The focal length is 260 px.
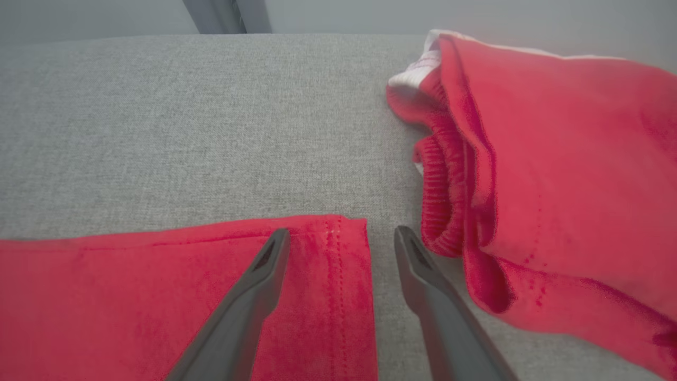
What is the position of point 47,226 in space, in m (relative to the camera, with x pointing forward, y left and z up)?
(0.112, 0.130, -0.006)

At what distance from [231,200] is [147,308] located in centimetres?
5.5

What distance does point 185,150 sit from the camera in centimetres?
12.4

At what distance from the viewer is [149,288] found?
0.107 metres

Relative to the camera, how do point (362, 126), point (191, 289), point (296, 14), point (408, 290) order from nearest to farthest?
point (408, 290), point (191, 289), point (362, 126), point (296, 14)

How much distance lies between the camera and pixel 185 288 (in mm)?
107

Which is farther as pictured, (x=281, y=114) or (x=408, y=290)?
(x=281, y=114)

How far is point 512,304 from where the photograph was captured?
7.2cm

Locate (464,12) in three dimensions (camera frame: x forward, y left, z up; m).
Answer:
(0.367, -0.183, 0.288)

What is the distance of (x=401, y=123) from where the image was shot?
0.130 m

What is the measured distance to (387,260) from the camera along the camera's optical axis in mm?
108

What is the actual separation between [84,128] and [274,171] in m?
0.103

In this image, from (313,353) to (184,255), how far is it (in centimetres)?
6.7

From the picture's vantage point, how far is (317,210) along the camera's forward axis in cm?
11.4

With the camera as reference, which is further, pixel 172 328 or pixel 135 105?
pixel 135 105

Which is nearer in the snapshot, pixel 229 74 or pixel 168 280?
pixel 168 280

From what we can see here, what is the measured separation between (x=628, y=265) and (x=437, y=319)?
5.1 centimetres

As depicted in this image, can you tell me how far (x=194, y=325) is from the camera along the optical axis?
10.2 centimetres

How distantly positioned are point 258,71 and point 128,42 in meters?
0.090

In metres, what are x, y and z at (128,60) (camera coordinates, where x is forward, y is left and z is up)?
(0.147, 0.122, 0.089)

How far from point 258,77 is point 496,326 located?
0.163m

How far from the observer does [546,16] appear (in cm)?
34.8

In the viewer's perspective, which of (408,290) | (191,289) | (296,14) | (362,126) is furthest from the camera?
(296,14)
